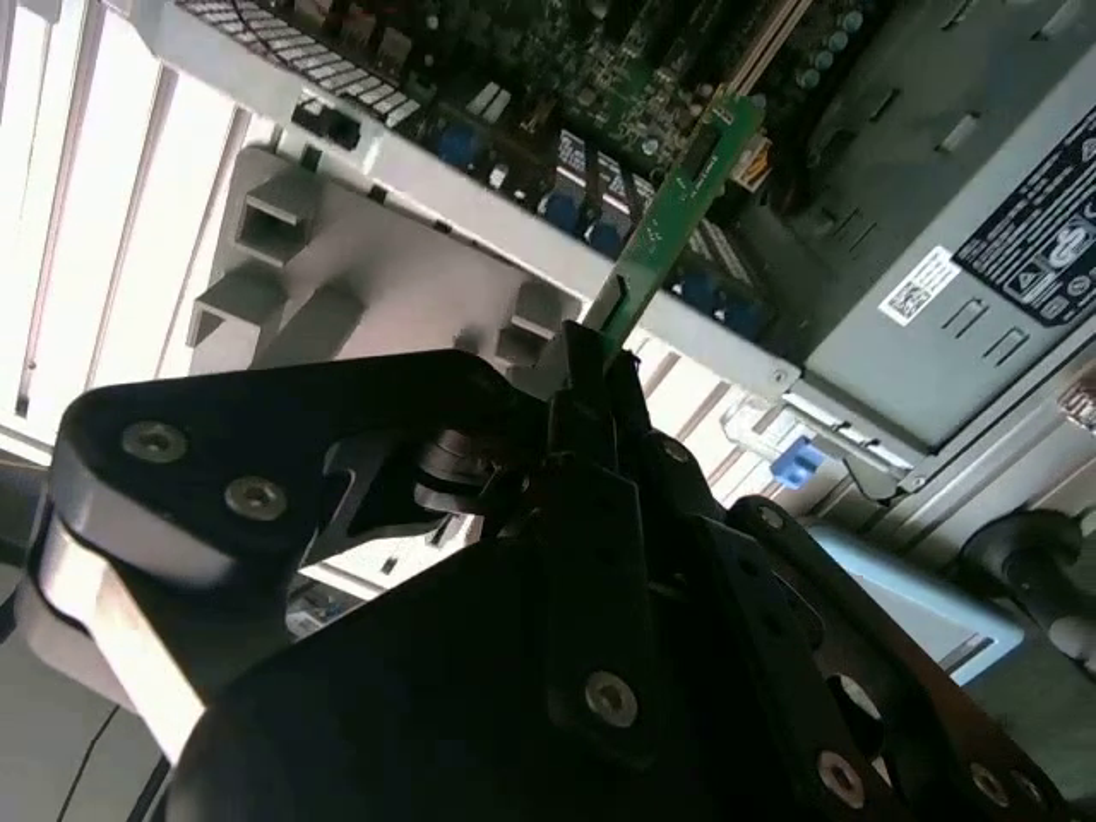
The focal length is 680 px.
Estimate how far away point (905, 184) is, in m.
0.234
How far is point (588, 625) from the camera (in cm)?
7.3
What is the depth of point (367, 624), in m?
0.070
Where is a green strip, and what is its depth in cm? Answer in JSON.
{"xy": [690, 189], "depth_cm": 15.3}
